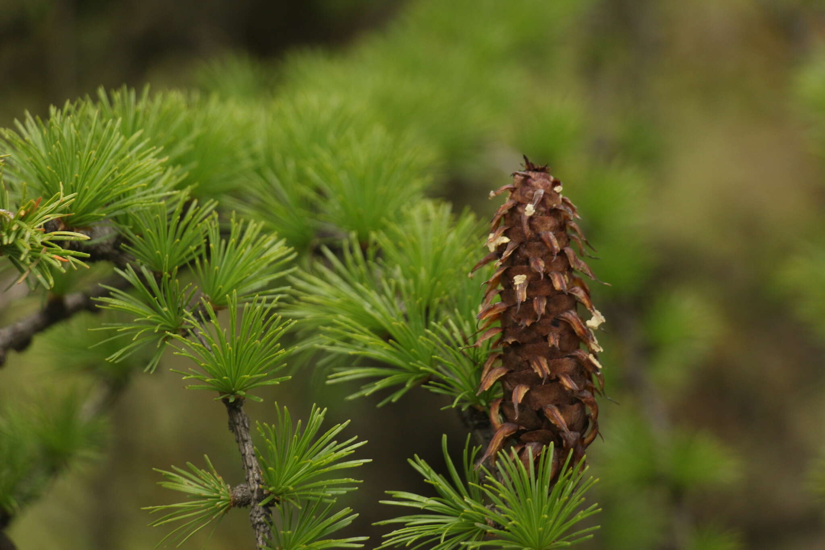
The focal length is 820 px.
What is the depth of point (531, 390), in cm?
19.6
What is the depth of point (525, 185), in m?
0.204
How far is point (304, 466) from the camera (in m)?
0.190
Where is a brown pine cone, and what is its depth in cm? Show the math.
Pixel: (539, 322)
Opposite edges: (529, 162), (557, 471)
Size in the image = sqrt((557 - 529)^2 + (471 - 162)^2) = 310 px
Actual size ≈ 7.5 cm
Distance = focal length * actual size / size in the image = 820 * 7.5 / 310 = 19.8 cm
